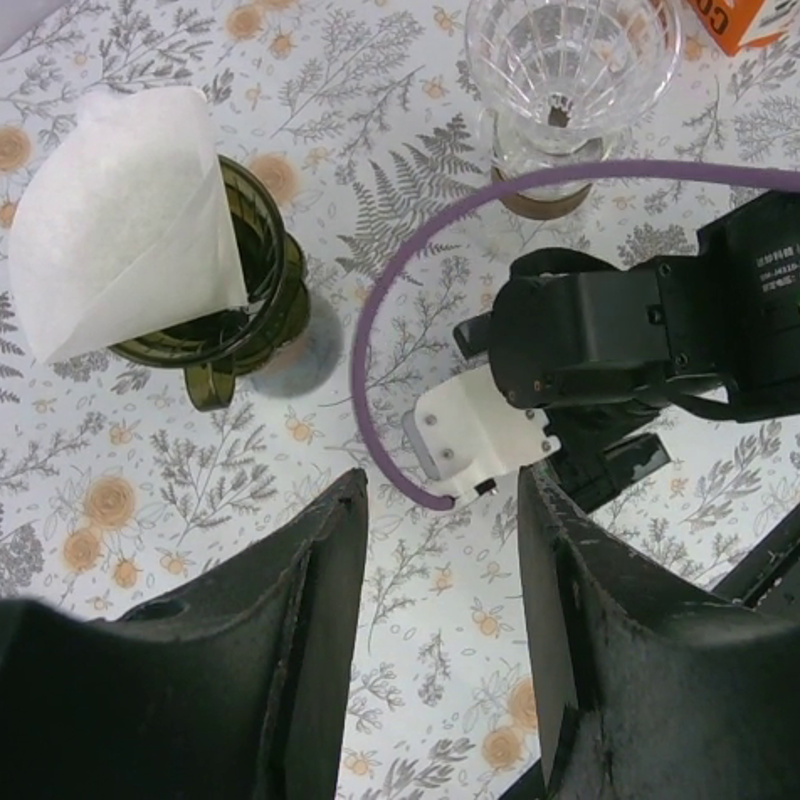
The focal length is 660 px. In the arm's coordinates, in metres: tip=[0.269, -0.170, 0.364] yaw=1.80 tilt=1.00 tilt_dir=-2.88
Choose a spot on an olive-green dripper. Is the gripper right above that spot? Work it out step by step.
Olive-green dripper: pixel (221, 347)
Going straight down, the gripper lands at: (466, 489)
Gap right in the picture ≈ -0.111 m
Gap up in the picture ≈ 0.066 m
Picture right, in the arm's axes = (cos(yaw), sin(yaw)) = (cos(1.80), sin(1.80)) = (-0.227, 0.974)
Picture up, in the arm's axes = (-sin(yaw), cos(yaw)) = (-0.974, -0.227)
Move = gap right · picture right + gap up · picture up = -0.111 · (-0.227, 0.974) + 0.066 · (-0.974, -0.227) = (-0.039, -0.123) m
Goal = tip + move = (0.269, -0.170) + (-0.039, -0.123) = (0.230, -0.293) m
Distance to move = √((-0.039)² + (-0.123)²) = 0.129 m
Lined up (within 0.02 m)? 0.129 ≥ 0.02, so no
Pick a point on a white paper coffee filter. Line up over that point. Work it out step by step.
White paper coffee filter: pixel (145, 224)
Going straight down, the gripper lands at: (466, 489)
Gap right in the picture ≈ -0.142 m
Gap up in the picture ≈ 0.119 m
Picture right, in the arm's axes = (cos(yaw), sin(yaw)) = (cos(1.80), sin(1.80)) = (-0.227, 0.974)
Picture up, in the arm's axes = (-sin(yaw), cos(yaw)) = (-0.974, -0.227)
Move = gap right · picture right + gap up · picture up = -0.142 · (-0.227, 0.974) + 0.119 · (-0.974, -0.227) = (-0.084, -0.165) m
Goal = tip + move = (0.269, -0.170) + (-0.084, -0.165) = (0.185, -0.335) m
Distance to move = √((-0.084)² + (-0.165)²) = 0.185 m
Lined up to begin with (within 0.02 m)? 0.185 ≥ 0.02, so no
